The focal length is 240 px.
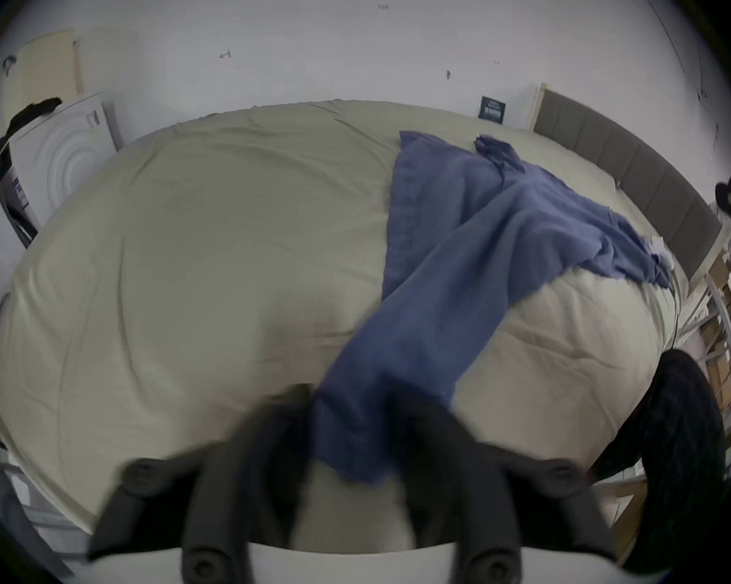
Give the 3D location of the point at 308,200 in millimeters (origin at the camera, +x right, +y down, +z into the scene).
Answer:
(-58, -95, 229)

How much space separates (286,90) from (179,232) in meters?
0.938

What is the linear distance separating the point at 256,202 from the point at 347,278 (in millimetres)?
141

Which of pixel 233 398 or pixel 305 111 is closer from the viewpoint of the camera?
pixel 233 398

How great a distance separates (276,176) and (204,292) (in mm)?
183

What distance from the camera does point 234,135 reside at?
39.8 cm

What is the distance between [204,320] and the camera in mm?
141

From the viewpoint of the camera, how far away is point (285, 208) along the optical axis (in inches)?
8.60

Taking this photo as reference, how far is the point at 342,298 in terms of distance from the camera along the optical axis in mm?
164

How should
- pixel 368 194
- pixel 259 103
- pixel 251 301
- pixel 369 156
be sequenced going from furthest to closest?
pixel 259 103 → pixel 369 156 → pixel 368 194 → pixel 251 301

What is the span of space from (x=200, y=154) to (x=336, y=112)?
1.416 ft

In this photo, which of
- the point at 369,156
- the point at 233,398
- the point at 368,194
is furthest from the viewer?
the point at 369,156

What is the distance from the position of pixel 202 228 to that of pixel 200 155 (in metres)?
0.278

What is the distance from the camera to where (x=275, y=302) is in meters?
0.157

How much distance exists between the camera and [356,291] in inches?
6.65

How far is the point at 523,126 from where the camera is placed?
919 mm

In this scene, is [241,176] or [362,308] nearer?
[362,308]

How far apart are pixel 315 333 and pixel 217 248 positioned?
0.122 meters

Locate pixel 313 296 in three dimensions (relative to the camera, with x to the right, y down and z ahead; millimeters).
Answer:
(-36, 3, 163)

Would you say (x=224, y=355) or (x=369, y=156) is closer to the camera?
(x=224, y=355)

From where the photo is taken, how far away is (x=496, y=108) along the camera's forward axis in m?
0.848

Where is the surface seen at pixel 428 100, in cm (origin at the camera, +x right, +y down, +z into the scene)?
(30.0, -86.4, 81.7)

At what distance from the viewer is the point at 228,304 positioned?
151mm
